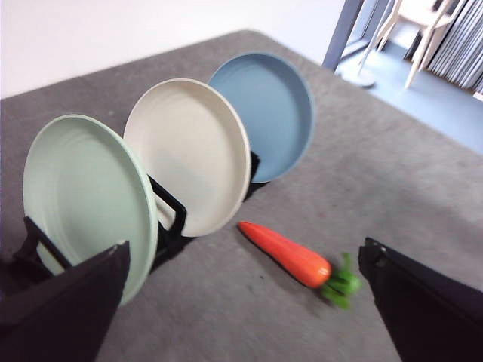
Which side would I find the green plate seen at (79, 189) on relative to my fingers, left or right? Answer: Confirmed: left.
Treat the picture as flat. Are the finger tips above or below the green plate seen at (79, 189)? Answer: In the picture, the finger tips are below the green plate seen at (79, 189).
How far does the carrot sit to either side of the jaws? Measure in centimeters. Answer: I'd say 5.3 cm right.
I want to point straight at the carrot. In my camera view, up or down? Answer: The answer is down.
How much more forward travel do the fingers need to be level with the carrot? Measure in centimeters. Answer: Around 27.6 cm forward.
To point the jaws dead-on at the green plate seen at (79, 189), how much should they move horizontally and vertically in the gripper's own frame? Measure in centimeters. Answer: Go 19.1 cm left and 7.5 cm down.
